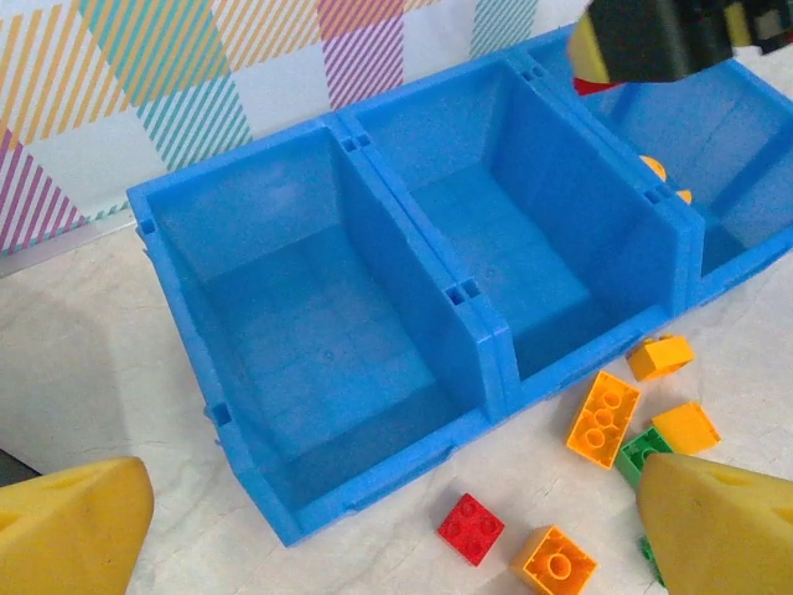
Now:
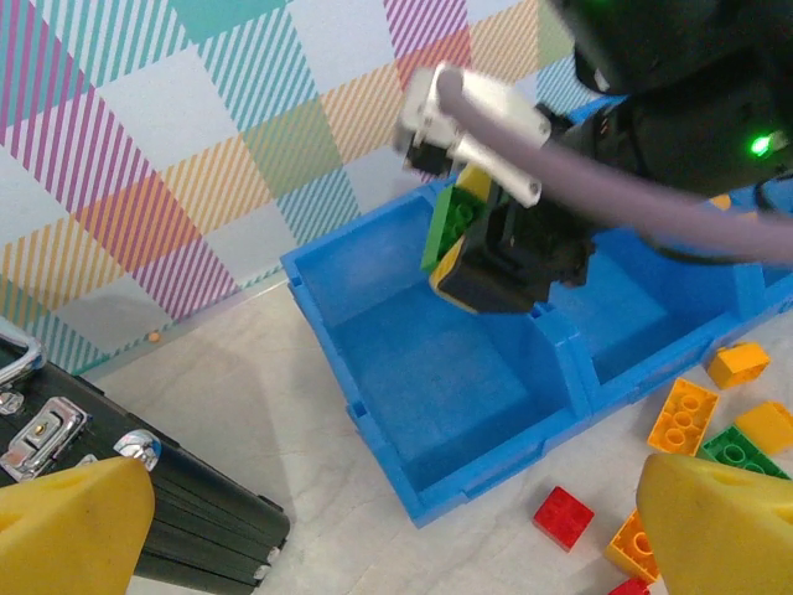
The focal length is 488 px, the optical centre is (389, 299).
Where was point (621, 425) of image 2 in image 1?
[537, 420]
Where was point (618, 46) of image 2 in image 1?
moved
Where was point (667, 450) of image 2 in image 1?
[585, 453]
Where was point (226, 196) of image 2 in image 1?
[57, 94]
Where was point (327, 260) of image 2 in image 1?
[199, 201]
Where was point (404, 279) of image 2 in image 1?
[301, 229]
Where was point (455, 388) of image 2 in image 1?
[354, 369]
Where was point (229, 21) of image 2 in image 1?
out of view
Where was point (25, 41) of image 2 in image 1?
out of view
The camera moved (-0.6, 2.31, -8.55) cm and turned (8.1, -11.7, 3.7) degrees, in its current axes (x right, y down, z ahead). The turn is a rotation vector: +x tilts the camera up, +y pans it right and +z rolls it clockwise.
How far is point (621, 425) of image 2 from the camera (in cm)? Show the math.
Match in image 1: (537, 420)
Lens distortion: small
Corrected for the turn = (537, 420) rotated by (-8.1, 11.7, -3.7) degrees = (677, 497)
Parallax in y = 497 - 425 = 72 px
Pixels from centre = 497 - 299 = 198 px
Depth = (focal length * move down - pixels from centre * move ahead) / parallax = (488 * 2.31 - 198 * (-8.55)) / 72 = (1127.28 - (-1692.9)) / 72 = 2820.18 / 72 = 39.2 cm
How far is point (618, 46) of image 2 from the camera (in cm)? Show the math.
Match in image 1: it moved, so can't triangulate
Depth by eye: about 17.1 cm
